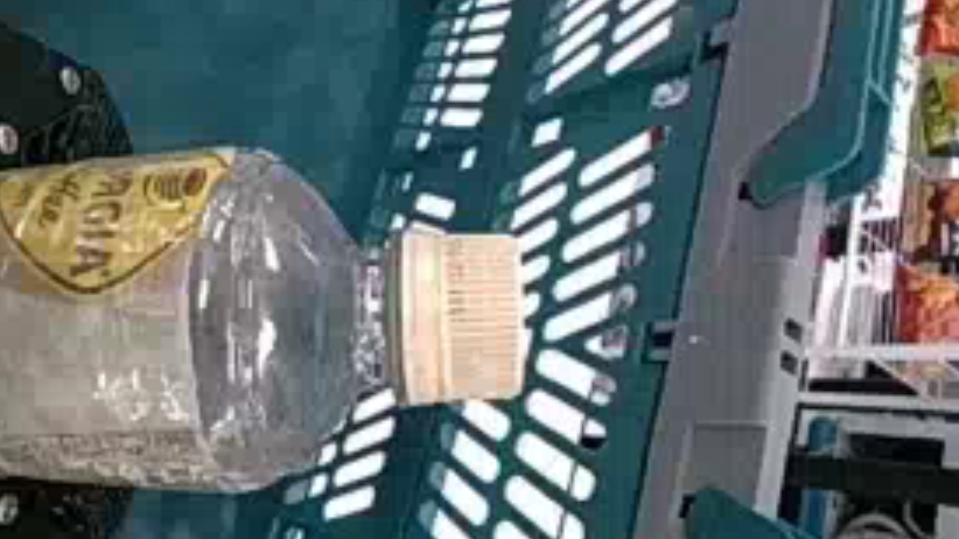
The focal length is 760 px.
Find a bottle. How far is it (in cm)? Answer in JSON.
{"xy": [113, 320], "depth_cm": 12.3}
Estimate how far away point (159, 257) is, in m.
0.12
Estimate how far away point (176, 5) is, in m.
0.34
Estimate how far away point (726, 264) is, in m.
0.19
